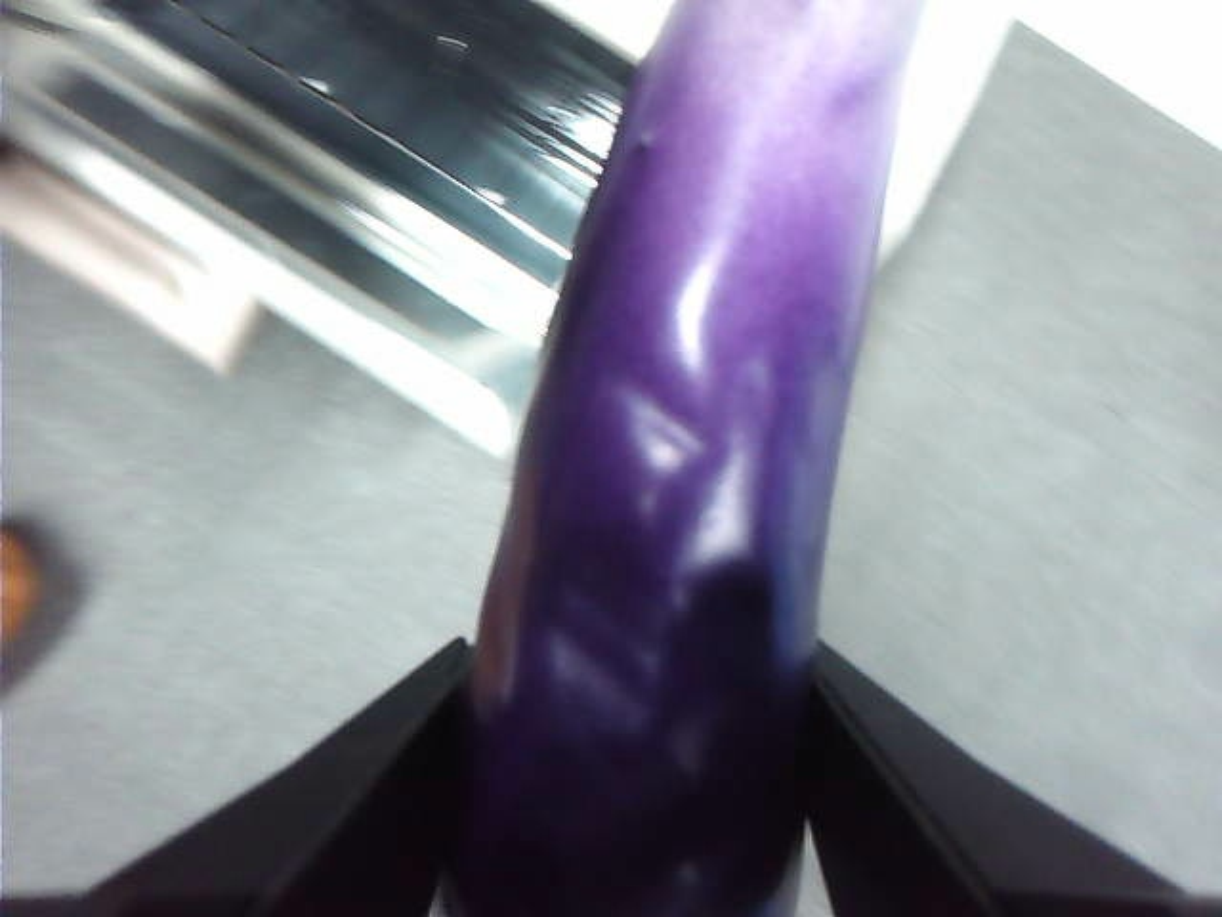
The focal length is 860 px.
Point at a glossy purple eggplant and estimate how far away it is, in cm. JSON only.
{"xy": [646, 644], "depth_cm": 8.2}
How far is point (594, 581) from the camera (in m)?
0.08
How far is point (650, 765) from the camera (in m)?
0.08
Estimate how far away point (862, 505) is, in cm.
45.0
